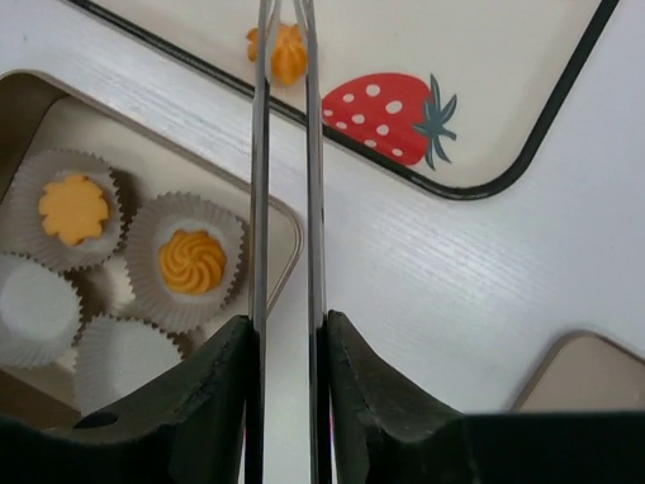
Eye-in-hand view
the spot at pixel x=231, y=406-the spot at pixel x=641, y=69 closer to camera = The spot at pixel x=231, y=406.
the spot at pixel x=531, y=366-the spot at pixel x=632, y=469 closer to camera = The spot at pixel x=632, y=469.
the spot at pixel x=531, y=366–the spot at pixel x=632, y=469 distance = 31.8 cm.
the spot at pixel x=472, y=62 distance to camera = 31.1 cm.
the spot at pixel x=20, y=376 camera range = 31.4 cm.
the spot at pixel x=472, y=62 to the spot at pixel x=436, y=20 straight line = 3.3 cm.
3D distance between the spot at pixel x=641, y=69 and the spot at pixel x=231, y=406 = 33.4 cm.
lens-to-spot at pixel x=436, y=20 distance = 31.0 cm.
